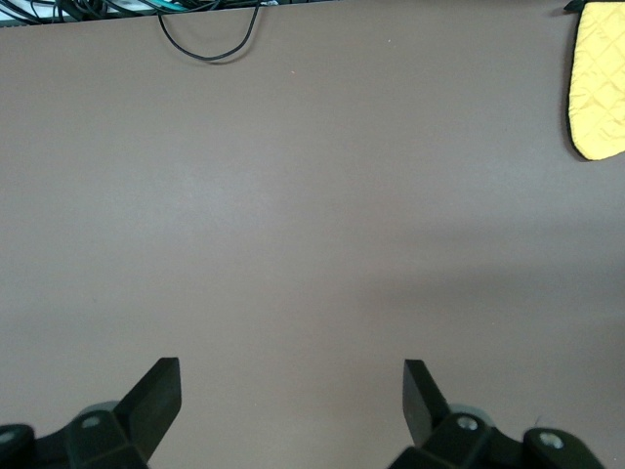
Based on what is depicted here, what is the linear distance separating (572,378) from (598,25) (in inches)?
21.41

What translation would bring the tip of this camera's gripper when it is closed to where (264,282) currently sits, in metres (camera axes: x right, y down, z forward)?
(-0.072, 0.009, 0.446)

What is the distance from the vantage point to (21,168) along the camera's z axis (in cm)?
61.0

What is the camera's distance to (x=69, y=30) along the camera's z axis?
1.955ft

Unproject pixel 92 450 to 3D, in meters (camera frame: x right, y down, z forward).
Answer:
(-0.054, 0.051, 0.091)

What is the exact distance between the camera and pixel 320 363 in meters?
0.61

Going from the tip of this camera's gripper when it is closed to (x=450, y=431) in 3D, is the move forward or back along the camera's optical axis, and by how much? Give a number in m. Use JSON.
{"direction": "back", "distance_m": 0.062}

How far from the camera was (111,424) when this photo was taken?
10.3cm

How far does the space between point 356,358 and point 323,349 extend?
0.183 feet

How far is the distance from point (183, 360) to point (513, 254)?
0.56m

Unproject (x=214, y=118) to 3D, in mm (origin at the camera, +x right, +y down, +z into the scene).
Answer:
(-160, -190, 597)

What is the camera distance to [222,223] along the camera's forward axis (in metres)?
0.61

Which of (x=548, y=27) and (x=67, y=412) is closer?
(x=548, y=27)

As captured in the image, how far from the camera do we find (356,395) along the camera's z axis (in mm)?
617

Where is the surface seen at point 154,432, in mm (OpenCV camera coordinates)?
(-54, 65, 127)

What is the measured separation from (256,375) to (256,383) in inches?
0.52

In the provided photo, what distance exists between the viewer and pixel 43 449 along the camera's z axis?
0.10 meters

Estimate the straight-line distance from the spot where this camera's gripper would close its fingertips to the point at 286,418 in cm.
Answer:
51.6

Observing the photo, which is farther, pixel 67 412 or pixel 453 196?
pixel 67 412

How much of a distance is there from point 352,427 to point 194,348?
290mm

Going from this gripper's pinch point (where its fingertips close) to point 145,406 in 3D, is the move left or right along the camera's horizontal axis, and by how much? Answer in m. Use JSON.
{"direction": "left", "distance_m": 0.044}

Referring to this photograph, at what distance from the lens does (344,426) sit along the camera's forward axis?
0.62m

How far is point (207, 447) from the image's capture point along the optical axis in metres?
0.63

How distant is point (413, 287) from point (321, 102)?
32.7cm
